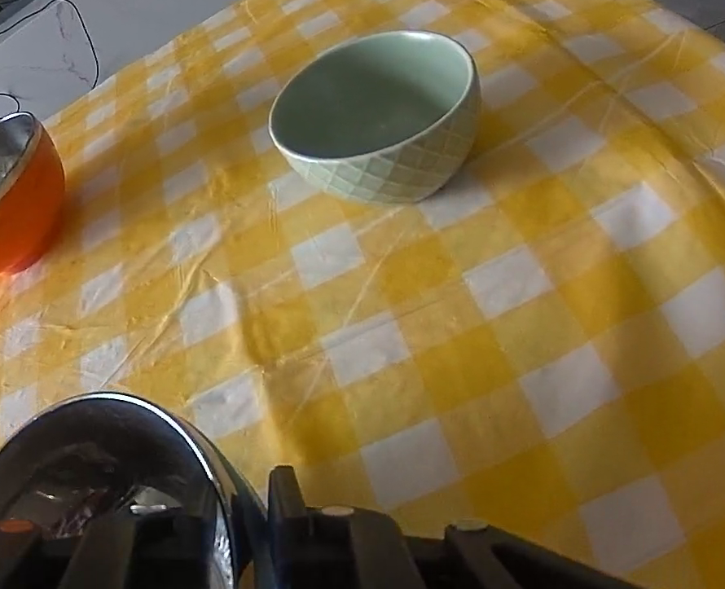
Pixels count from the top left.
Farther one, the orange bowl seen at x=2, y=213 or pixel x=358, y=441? the orange bowl seen at x=2, y=213
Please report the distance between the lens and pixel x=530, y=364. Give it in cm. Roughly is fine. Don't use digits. twenty-two centimetres
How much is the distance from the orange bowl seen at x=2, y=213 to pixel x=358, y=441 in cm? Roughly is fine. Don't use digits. twenty-six centimetres
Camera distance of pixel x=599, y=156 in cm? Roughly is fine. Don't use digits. twenty-seven centimetres
